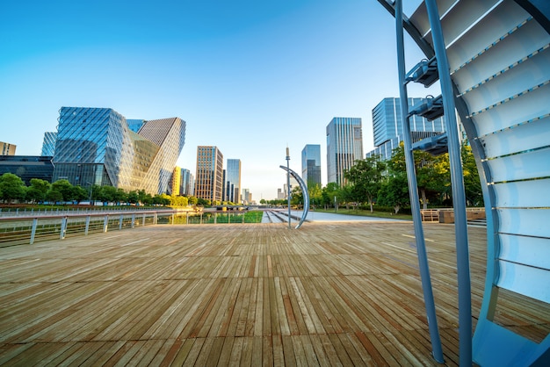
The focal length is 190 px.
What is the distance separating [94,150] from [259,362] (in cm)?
7877

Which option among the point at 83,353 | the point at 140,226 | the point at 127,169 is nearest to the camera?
the point at 83,353

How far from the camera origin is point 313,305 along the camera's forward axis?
2.74 meters

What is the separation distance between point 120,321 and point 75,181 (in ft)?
260

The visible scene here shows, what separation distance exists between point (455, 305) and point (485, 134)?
2472mm

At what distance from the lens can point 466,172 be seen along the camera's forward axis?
1803cm

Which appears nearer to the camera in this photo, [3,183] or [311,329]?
[311,329]

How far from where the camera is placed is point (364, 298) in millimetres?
2982

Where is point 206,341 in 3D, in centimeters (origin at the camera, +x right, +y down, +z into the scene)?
(-71, 165, 200)

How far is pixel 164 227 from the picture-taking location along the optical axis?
12.1m

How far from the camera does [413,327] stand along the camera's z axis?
2260 mm

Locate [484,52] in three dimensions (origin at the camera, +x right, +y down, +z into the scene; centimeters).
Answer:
(203, -127, 187)

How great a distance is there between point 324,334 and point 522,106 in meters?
2.93

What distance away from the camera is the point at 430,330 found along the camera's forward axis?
71.3 inches

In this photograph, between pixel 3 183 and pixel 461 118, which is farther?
pixel 3 183

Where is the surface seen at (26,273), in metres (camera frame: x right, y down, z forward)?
(-5.12, 1.86, 3.98)

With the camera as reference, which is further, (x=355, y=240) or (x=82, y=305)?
(x=355, y=240)

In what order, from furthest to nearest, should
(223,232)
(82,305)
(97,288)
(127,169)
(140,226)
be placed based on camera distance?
(127,169)
(140,226)
(223,232)
(97,288)
(82,305)

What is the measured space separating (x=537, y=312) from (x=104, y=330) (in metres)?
5.60

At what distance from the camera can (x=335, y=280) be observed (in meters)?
3.67

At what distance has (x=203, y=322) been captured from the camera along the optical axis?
2332 millimetres

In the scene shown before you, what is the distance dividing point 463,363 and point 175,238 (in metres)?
8.94

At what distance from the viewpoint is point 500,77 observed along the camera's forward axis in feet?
6.04
